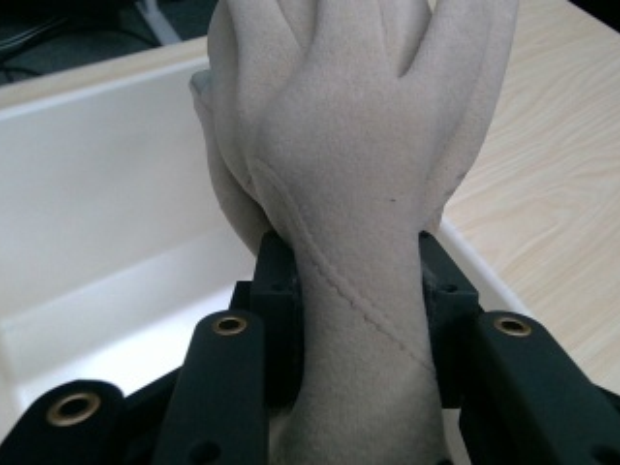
1. Point to the fabric.
(361, 291)
